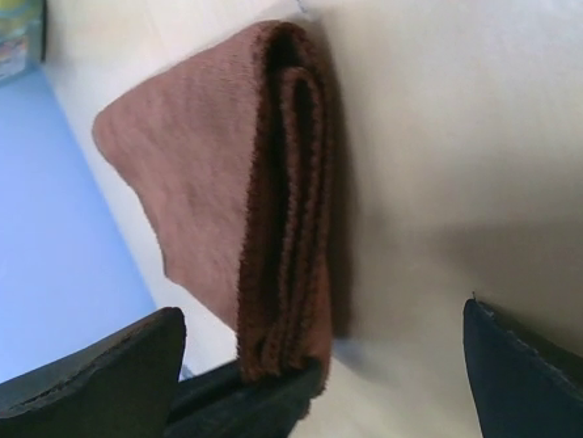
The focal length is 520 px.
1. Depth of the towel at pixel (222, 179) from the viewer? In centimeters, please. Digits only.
24.0
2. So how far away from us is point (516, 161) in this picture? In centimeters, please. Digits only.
10.6
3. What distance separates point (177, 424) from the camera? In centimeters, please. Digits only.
17.0
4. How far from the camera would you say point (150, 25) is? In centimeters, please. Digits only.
26.1
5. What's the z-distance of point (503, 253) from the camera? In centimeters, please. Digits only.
12.0
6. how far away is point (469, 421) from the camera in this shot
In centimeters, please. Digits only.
16.3
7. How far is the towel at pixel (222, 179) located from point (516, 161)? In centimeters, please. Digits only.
15.6
